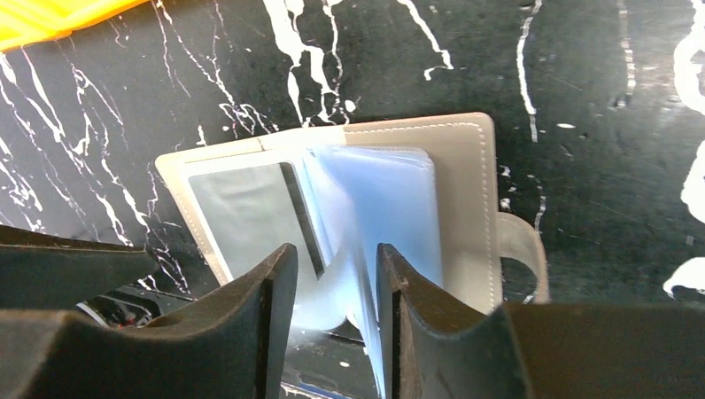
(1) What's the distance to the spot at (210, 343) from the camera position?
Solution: 6.0 centimetres from the camera.
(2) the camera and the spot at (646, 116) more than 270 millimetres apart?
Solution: No.
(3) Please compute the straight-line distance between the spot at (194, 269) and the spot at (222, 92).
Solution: Looks like 14.6 centimetres.
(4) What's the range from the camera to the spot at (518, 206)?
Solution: 14.9 centimetres, roughly.
